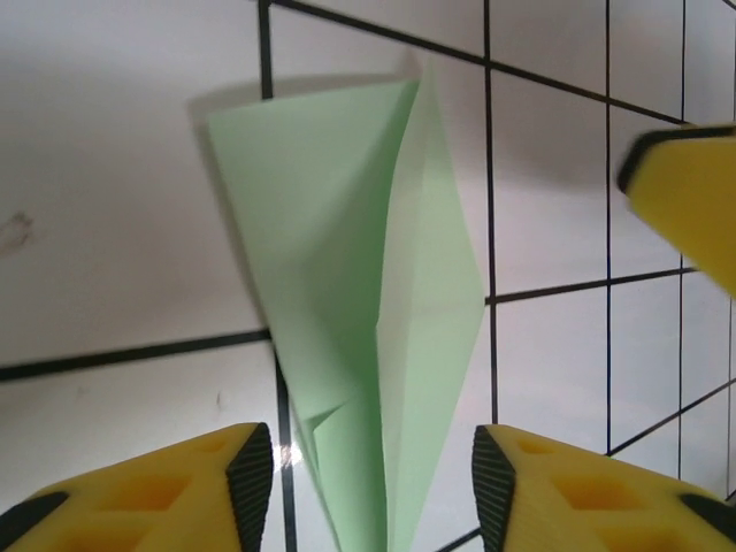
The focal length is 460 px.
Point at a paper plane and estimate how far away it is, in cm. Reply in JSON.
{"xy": [380, 322], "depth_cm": 16.1}
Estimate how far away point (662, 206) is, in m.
0.092
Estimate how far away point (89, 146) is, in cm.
10.9
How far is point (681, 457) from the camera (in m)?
0.324
